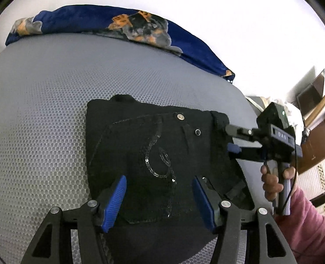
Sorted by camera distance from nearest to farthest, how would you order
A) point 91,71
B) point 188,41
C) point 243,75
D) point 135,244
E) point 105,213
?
1. point 105,213
2. point 135,244
3. point 91,71
4. point 188,41
5. point 243,75

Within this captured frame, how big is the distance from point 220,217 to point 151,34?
0.51 meters

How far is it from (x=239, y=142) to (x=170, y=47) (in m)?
0.40

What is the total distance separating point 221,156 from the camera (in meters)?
0.23

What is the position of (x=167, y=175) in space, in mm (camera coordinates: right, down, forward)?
(6, 56, 168)

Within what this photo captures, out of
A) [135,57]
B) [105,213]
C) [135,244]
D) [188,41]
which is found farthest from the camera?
[188,41]

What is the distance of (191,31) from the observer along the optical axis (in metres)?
0.46

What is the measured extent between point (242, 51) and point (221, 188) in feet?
2.42

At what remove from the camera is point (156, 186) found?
15.7cm

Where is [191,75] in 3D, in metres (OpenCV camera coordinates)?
(0.099, -0.193, 0.429)

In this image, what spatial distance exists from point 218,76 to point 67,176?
707 mm

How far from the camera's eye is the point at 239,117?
0.45m

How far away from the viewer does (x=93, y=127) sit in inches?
6.31

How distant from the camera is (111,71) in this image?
10.18 inches

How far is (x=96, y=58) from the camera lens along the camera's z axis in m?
0.26

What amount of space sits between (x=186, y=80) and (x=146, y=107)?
0.764 feet

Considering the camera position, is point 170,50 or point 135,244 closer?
point 135,244

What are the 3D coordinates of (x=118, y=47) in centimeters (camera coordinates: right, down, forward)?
(-12.8, -25.8, 33.5)

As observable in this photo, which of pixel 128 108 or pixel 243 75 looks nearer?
pixel 128 108

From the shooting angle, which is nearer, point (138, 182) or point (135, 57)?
point (138, 182)

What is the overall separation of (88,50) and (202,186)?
1.253ft

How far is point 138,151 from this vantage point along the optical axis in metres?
0.17

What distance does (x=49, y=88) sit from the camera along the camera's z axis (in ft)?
0.55
